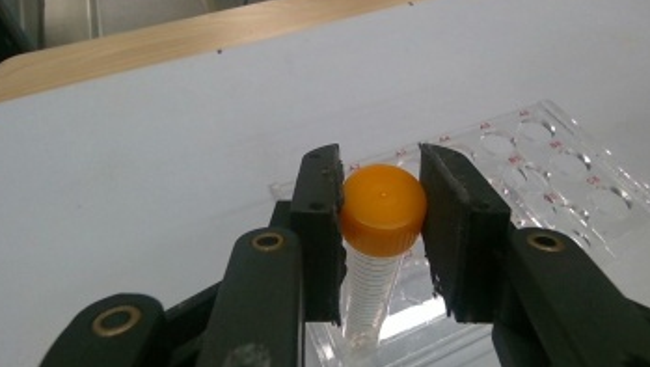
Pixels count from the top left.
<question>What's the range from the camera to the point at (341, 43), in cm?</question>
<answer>36.7 centimetres</answer>
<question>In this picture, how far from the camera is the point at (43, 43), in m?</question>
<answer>1.506 metres</answer>
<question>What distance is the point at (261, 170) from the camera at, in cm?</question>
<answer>27.7 centimetres</answer>
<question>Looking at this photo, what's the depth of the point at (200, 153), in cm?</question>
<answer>28.7 centimetres</answer>
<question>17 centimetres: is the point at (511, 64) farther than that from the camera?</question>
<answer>yes</answer>
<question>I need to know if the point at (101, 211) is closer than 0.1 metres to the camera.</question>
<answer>no</answer>
